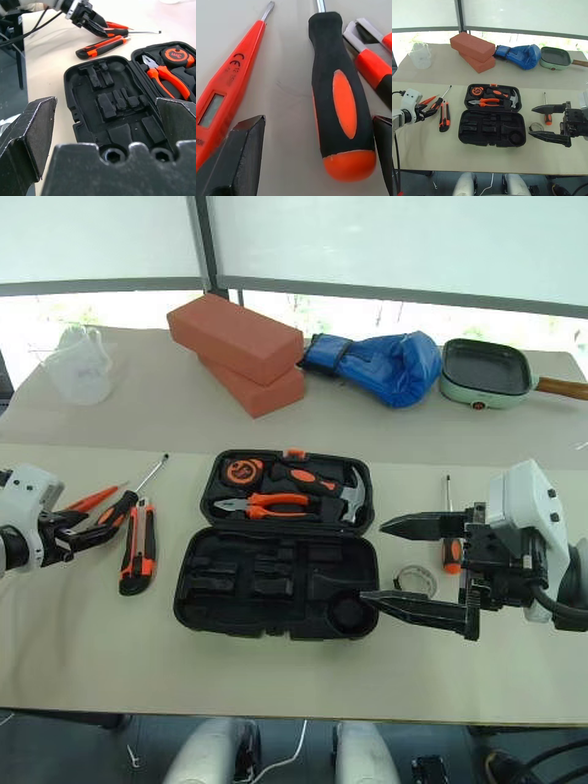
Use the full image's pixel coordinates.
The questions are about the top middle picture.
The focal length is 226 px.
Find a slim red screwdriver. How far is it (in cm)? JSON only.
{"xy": [212, 114], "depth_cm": 10.6}
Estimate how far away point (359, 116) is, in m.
0.09
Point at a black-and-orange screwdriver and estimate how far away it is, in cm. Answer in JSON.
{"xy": [340, 104], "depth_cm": 9.5}
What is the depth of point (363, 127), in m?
0.09
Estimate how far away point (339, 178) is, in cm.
9.0
